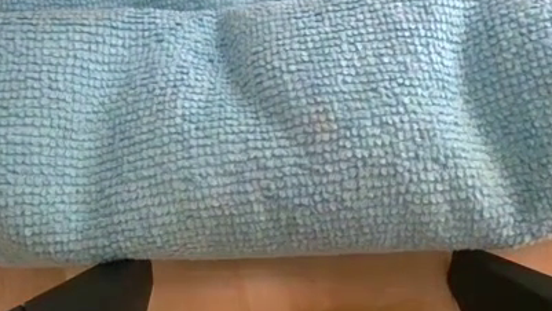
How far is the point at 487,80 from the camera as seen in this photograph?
9.5 centimetres

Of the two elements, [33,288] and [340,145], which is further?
[33,288]

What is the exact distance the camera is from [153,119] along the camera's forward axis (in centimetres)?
9.7

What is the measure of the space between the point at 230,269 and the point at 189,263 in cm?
1.1

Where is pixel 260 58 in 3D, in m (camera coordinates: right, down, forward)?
(-0.003, -0.021, 0.099)

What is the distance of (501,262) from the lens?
3.75 inches

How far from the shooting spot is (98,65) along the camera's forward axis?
4.02 inches

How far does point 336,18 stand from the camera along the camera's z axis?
0.101 metres

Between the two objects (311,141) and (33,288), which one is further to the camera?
(33,288)

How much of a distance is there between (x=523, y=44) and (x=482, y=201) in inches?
1.32

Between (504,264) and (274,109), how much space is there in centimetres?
5.9

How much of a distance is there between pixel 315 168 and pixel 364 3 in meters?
0.040

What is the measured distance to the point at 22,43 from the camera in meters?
0.101

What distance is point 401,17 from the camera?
99 mm

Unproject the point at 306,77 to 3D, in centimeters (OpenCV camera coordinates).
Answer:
(0.6, -1.6, 9.6)

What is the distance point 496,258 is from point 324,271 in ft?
0.135

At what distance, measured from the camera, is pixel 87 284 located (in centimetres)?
7.9

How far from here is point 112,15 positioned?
10.6 cm

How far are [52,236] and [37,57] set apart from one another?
40 mm

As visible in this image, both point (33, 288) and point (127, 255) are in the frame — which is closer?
point (127, 255)

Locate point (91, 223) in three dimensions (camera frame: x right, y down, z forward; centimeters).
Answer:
(-3.9, 1.4, 9.3)
